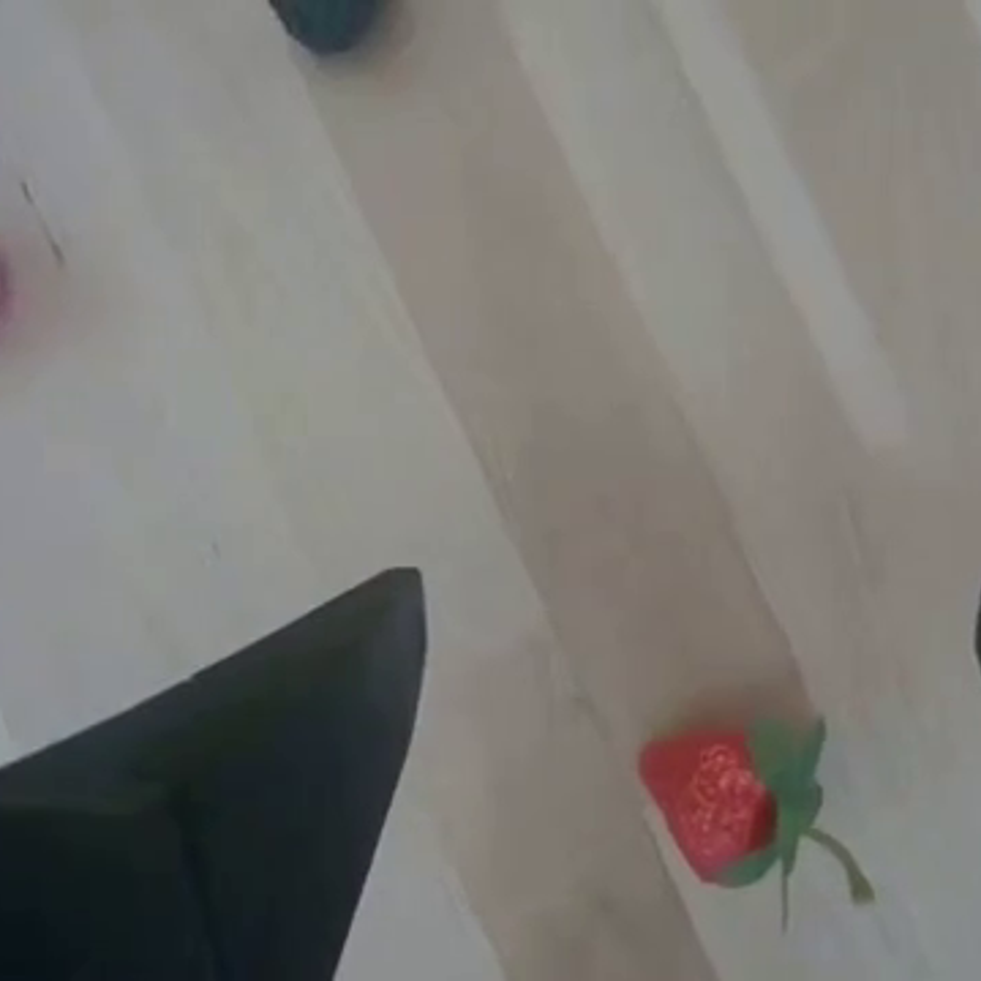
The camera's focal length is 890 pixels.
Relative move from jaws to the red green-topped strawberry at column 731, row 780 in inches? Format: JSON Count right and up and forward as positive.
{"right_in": 0.5, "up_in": -2.3, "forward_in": 1.8}
